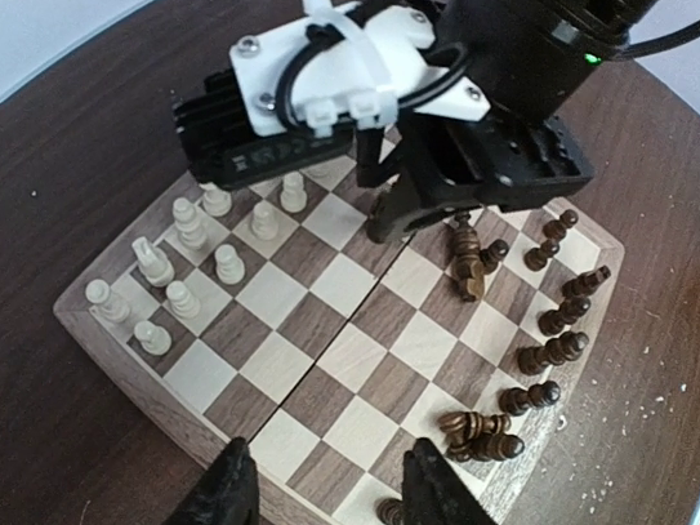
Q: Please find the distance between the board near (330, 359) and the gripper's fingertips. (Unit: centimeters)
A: 13.8 centimeters
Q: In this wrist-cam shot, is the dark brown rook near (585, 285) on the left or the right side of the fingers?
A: right
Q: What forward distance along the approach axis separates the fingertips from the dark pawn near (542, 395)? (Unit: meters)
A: 0.075 meters
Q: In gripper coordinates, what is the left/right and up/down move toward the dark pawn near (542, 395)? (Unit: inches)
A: 4.1 inches right; 2.5 inches down
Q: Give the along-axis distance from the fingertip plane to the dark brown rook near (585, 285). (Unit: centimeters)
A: 14.2 centimeters
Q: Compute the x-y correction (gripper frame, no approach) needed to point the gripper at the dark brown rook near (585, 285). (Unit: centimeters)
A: 15.9 centimeters right; 4.1 centimeters down
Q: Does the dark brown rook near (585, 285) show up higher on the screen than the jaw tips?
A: yes
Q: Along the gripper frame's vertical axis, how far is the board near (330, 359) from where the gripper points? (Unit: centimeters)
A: 7.0 centimeters down
